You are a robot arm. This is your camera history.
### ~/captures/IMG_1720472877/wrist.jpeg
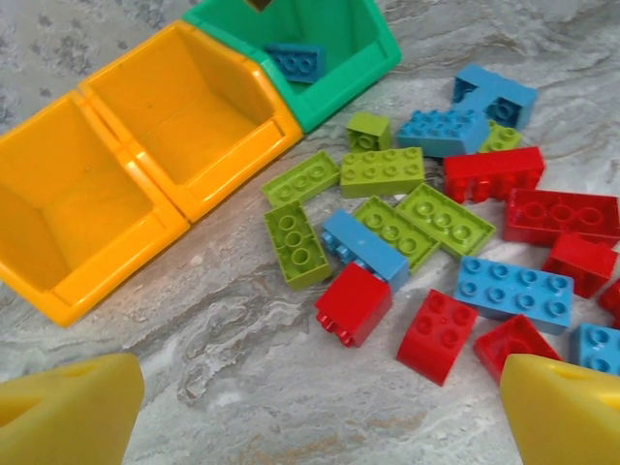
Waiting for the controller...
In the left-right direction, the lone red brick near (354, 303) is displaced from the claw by 0.021 metres right.
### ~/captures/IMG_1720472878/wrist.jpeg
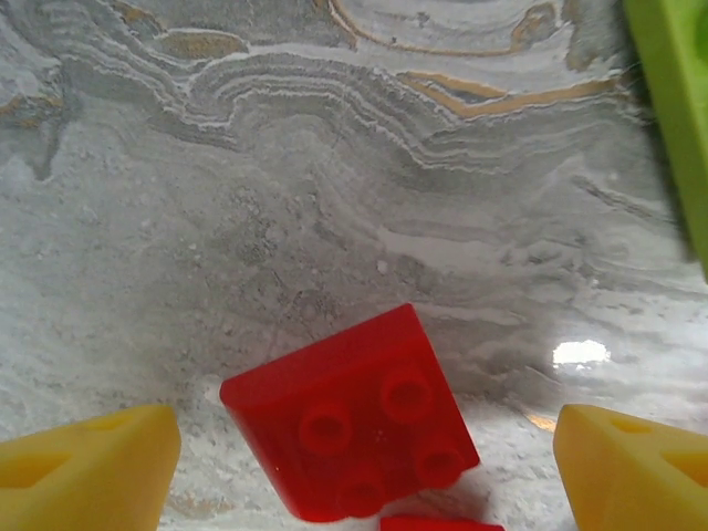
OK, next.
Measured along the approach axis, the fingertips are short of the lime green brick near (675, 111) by 0.018 metres.
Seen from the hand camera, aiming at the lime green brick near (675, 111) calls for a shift up.
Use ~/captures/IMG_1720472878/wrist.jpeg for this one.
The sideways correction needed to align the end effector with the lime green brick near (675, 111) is 0.058 metres right.
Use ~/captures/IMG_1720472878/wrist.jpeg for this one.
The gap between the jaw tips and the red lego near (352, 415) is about 0.011 metres.
